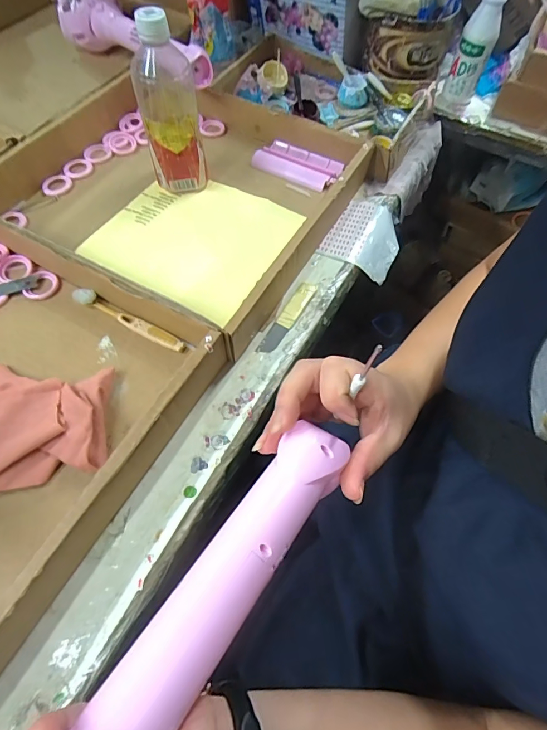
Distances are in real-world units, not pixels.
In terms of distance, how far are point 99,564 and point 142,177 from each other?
1.552 ft

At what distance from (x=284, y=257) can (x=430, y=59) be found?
453mm

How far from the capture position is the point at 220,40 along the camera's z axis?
1.951ft

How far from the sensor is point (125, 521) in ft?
1.18

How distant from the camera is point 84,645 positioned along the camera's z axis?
320 mm

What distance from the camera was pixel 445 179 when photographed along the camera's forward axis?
2.838ft

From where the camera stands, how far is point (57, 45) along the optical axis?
2.269ft

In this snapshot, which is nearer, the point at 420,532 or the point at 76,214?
the point at 420,532

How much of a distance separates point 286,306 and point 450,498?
26.8 cm

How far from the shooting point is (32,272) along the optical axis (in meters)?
0.47

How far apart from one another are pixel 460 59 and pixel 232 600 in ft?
2.52

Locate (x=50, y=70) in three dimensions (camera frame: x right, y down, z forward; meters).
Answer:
(-0.355, -0.474, 0.661)

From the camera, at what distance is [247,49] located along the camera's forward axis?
0.65 meters

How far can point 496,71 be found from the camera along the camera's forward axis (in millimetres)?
675

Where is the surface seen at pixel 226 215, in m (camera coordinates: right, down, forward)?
(-0.060, -0.197, 0.535)

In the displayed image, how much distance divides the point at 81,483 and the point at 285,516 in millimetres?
211

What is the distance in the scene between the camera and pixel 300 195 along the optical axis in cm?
54.1

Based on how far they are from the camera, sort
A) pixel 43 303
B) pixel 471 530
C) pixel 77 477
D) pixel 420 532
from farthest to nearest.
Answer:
pixel 43 303, pixel 77 477, pixel 420 532, pixel 471 530

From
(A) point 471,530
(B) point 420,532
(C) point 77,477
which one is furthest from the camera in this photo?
(C) point 77,477

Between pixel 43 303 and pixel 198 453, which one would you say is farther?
pixel 43 303

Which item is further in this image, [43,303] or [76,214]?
[76,214]

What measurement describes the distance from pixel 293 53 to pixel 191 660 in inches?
31.61

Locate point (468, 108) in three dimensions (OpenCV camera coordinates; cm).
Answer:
(32.8, -43.2, 65.6)
